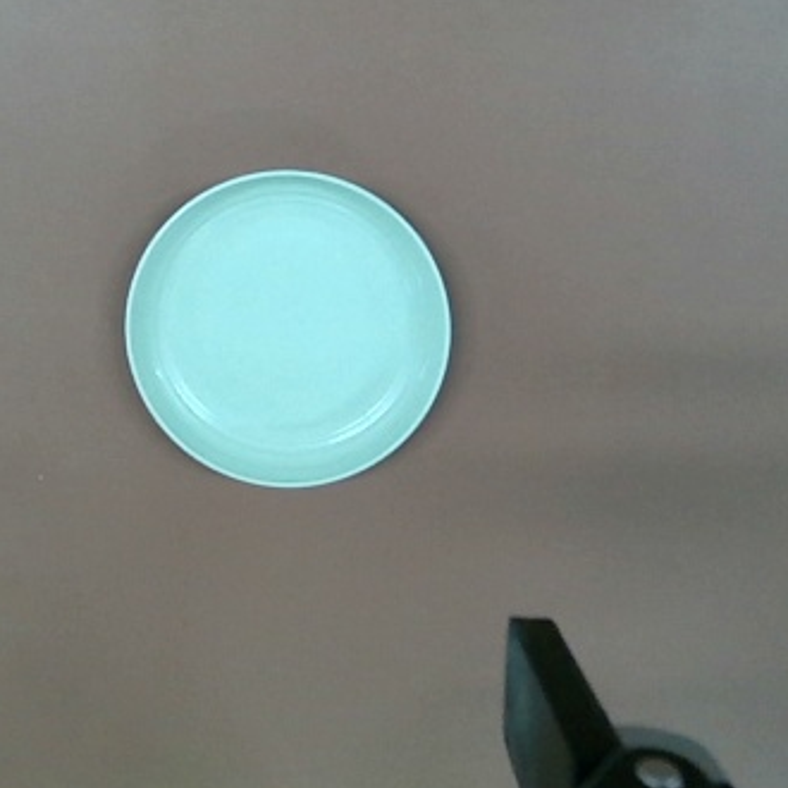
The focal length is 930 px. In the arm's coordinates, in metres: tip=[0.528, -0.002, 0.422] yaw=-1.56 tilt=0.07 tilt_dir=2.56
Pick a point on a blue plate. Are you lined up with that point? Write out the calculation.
Blue plate: pixel (290, 321)
Going straight down, the gripper lands at: (304, 283)
Error right in the picture ~ -0.009 m
Error up in the picture ~ -0.024 m
Picture right, in the arm's axes = (cos(yaw), sin(yaw)) = (cos(-1.56), sin(-1.56)) = (0.011, -1.000)
Picture up, in the arm's axes = (-sin(yaw), cos(yaw)) = (1.000, 0.011)
Move = error right * picture right + error up * picture up = -0.009 * (0.011, -1.000) + (-0.024) * (1.000, 0.011) = (-0.024, 0.009) m
New position = tip + move = (0.528, -0.002) + (-0.024, 0.009) = (0.504, 0.007) m
Length of the move = sqrt((-0.024)**2 + 0.009**2) = 0.026 m
Lined up (within 0.02 m)? 0.026 >= 0.02, so no
